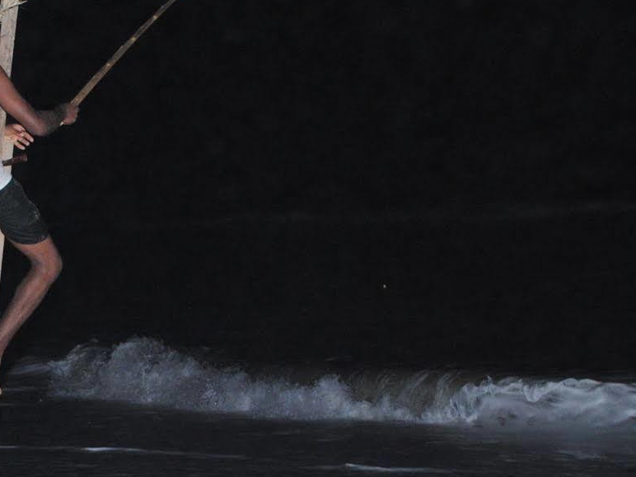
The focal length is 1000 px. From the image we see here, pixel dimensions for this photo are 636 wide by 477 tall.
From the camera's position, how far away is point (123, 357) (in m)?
12.1

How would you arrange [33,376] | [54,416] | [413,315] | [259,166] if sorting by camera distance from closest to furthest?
[54,416], [33,376], [413,315], [259,166]

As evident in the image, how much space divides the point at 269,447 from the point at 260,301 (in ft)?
44.7

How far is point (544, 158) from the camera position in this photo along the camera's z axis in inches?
2022

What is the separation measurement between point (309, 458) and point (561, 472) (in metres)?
1.79

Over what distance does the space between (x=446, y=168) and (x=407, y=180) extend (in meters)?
2.62

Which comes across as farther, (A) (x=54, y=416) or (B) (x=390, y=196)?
(B) (x=390, y=196)

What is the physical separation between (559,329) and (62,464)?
412 inches

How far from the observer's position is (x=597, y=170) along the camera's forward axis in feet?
159

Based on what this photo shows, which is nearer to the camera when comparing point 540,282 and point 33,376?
point 33,376

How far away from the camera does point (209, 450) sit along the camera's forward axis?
318 inches

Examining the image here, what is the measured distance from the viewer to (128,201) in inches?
1829

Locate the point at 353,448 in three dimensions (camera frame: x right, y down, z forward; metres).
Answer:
(0.28, 1.70, 8.15)

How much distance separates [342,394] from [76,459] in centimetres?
374

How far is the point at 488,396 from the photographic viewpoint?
32.6ft

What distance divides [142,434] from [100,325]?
10834 millimetres

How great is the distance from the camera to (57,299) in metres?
23.3

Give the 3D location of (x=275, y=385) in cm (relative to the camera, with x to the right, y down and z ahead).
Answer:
(-46, 160, 1093)

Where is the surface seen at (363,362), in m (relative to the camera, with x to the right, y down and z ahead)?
(0.56, 1.59, 12.94)

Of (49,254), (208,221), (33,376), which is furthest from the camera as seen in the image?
(208,221)

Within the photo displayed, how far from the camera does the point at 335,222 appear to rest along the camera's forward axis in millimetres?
41319

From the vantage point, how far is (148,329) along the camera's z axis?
1846 cm
